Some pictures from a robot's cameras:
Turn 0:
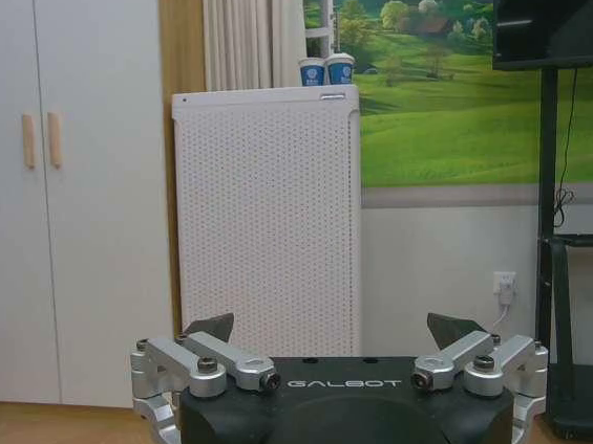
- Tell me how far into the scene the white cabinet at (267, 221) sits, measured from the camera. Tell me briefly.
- Approximately 4.0 feet.
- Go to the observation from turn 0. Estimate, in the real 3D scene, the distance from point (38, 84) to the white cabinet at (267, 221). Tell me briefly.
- I'd say 2.7 feet.
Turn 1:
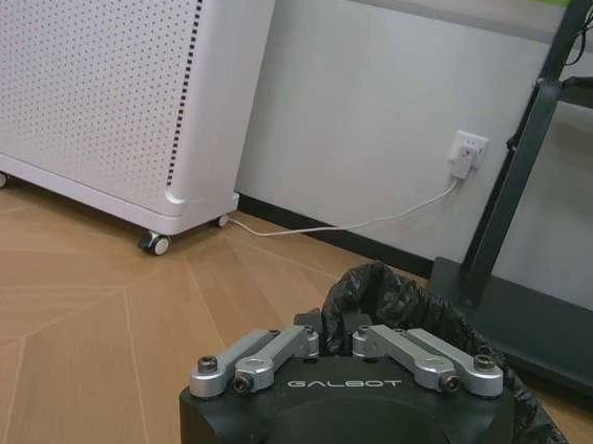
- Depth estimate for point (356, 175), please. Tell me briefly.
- Looks like 4.0 feet.
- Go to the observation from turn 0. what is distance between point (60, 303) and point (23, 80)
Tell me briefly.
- approx 2.3 feet
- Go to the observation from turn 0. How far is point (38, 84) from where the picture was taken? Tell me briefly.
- The camera is 4.3 feet from point (38, 84).
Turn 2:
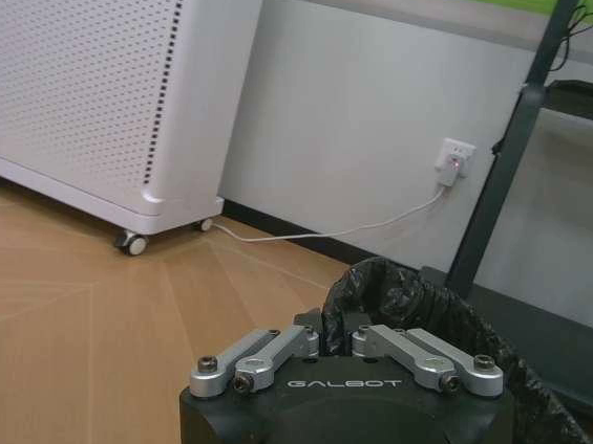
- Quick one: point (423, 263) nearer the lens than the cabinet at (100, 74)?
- nope
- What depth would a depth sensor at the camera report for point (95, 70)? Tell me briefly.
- Depth: 2.8 feet.
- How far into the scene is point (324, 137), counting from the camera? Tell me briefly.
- 4.0 feet or so.
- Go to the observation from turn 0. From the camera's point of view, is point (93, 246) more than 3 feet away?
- yep
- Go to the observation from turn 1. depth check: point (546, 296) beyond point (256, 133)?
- nope
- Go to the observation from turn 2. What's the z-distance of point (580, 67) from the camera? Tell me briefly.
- I'd say 3.2 feet.
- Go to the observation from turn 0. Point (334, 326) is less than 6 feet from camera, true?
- yep
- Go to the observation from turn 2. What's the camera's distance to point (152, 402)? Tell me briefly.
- Maybe 1.8 feet.
